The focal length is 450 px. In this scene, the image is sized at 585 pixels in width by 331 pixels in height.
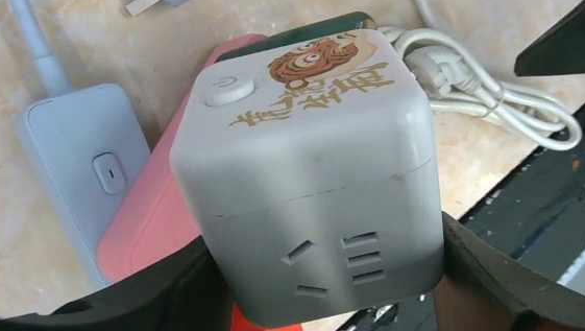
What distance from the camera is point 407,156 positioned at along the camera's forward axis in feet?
0.299

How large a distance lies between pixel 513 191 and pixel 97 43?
31.5 centimetres

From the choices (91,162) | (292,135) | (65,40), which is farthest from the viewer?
(65,40)

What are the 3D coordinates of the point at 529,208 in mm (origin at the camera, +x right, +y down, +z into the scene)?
(201, 36, 364)

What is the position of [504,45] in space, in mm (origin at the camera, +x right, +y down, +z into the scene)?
(166, -94, 336)

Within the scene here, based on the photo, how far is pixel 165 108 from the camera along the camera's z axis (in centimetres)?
24.6

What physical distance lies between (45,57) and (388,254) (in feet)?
0.574

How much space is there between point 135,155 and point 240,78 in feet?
0.396

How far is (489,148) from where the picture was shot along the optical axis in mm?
341

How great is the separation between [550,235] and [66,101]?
0.376m

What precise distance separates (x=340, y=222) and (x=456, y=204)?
26.1cm

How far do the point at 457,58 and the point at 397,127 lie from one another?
211 mm

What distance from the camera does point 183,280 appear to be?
0.092 meters

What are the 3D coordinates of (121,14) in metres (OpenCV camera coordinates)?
(-0.085, -0.076, 0.233)

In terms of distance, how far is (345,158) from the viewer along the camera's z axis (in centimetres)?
9.1

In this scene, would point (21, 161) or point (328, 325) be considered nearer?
point (21, 161)

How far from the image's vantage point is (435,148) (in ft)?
0.312

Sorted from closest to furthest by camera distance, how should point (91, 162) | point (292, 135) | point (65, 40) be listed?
1. point (292, 135)
2. point (91, 162)
3. point (65, 40)

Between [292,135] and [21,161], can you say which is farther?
[21,161]

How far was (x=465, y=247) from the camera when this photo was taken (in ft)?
0.355

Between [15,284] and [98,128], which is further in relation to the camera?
[15,284]

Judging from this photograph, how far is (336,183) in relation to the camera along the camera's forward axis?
94mm

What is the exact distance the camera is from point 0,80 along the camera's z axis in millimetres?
217
